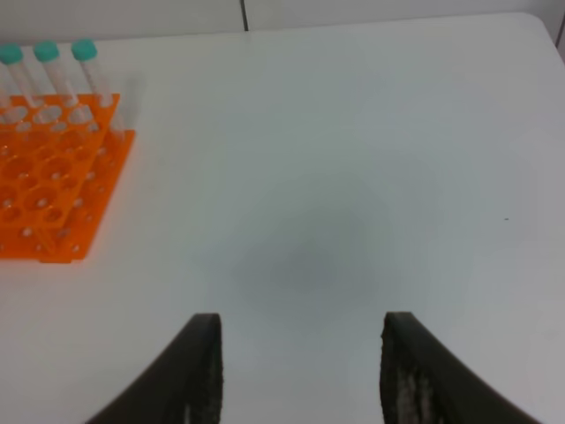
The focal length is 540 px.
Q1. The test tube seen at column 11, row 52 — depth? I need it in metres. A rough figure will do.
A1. 0.48 m

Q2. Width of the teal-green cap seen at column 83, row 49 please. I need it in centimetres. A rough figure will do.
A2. 2 cm

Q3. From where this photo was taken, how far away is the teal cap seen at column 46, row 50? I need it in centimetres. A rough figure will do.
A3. 47 cm

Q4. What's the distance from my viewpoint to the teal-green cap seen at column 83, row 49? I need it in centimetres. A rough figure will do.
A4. 47 cm

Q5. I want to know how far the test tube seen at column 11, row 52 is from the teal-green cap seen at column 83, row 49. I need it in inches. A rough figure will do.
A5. 3 in

